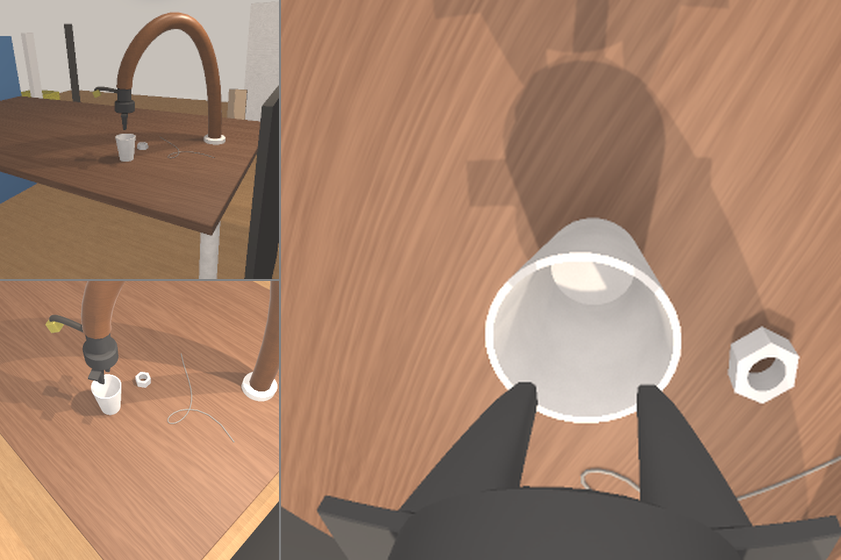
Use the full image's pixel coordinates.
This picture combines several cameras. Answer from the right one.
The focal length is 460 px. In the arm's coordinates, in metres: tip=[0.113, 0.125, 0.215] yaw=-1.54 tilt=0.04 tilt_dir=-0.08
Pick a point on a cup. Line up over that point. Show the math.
Cup: pixel (585, 325)
Where the gripper would land: (599, 266)
Error right in the image ~ -0.007 m
Error up in the image ~ -0.027 m
Image right, in the arm's axes = (cos(yaw), sin(yaw)) = (cos(-1.54), sin(-1.54)) = (0.031, -1.000)
Image up, in the arm's axes = (-sin(yaw), cos(yaw)) = (1.000, 0.031)
Move = error right * image right + error up * image up = -0.007 * (0.031, -1.000) + (-0.027) * (1.000, 0.031) = (-0.027, 0.006) m
Goal = tip + move = (0.113, 0.125) + (-0.027, 0.006) = (0.086, 0.131) m
Length of the move = sqrt((-0.027)**2 + 0.006**2) = 0.028 m
Already lined up (within 0.02 m)? 0.028 >= 0.02, so no
